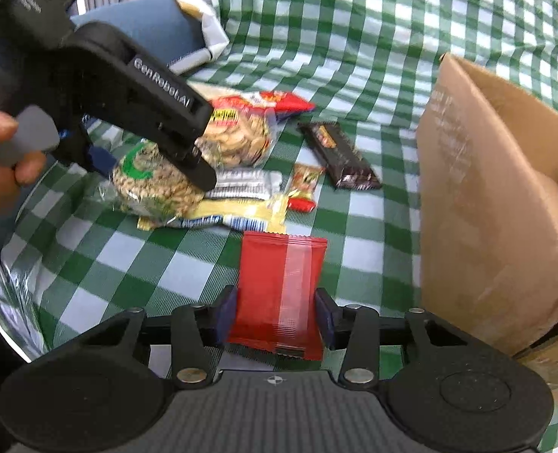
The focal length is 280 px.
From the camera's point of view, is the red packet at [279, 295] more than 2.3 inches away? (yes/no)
Yes

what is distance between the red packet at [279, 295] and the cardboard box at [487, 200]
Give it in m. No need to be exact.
0.13 metres

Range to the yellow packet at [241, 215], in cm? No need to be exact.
22 centimetres

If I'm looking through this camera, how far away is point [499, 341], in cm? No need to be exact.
9 centimetres

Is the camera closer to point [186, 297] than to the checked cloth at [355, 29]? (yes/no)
Yes

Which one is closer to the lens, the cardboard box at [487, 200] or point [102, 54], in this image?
Point [102, 54]

